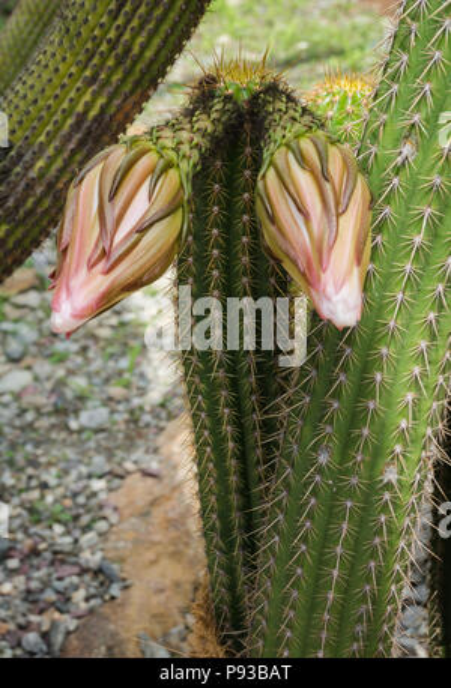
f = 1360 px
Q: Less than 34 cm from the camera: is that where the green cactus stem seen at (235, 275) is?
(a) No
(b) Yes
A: a
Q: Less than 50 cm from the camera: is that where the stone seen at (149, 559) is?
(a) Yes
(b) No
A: b
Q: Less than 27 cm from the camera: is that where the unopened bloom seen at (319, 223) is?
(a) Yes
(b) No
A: b
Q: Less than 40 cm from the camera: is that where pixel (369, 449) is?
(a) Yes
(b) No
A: b
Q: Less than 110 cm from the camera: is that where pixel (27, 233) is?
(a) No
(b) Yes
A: b
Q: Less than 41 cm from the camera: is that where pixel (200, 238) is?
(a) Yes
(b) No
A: b
